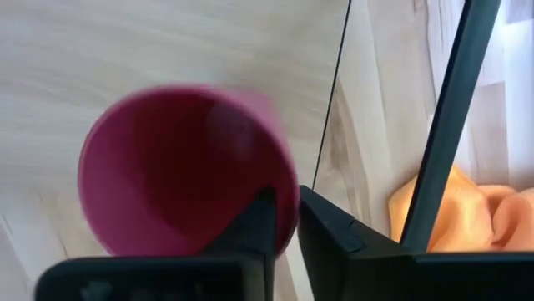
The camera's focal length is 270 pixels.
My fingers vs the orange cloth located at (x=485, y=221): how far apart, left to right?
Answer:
21.5 centimetres to the right
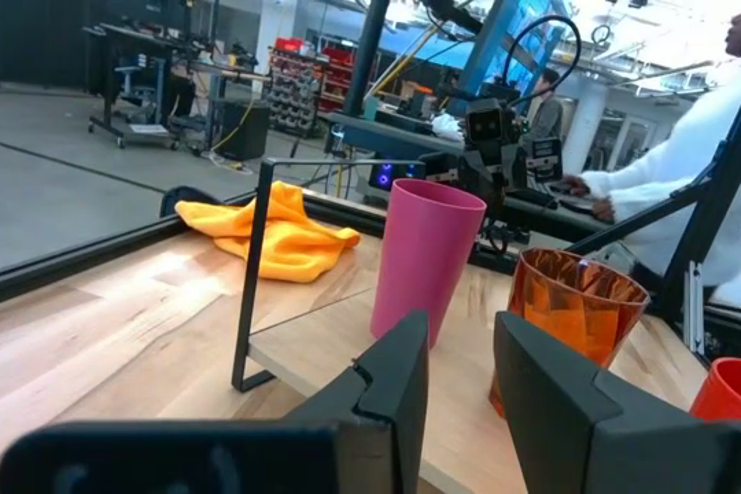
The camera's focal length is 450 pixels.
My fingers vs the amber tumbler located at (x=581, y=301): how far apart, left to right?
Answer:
8.8 centimetres to the right
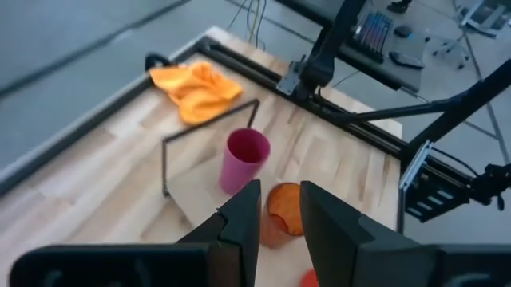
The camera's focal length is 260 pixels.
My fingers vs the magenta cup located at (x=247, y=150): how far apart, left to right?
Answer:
3.0 centimetres to the left
